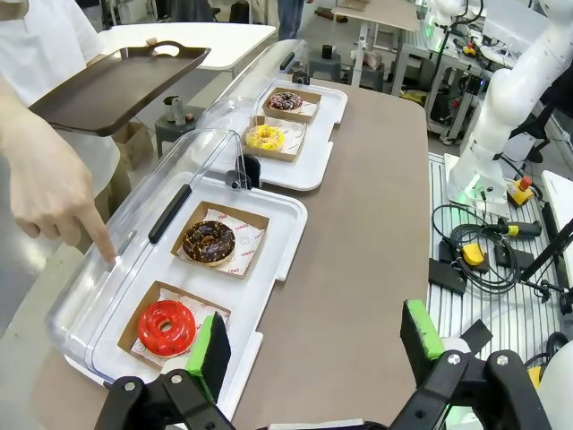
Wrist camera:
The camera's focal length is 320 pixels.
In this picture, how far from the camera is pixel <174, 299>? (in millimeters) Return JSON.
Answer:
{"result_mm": 504}
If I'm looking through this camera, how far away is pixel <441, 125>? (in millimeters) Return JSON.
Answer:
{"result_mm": 2440}
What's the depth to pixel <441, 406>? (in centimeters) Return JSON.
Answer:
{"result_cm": 6.9}
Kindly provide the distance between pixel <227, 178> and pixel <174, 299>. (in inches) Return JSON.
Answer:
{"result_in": 10.1}
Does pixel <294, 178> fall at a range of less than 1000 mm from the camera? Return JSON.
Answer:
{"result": true}
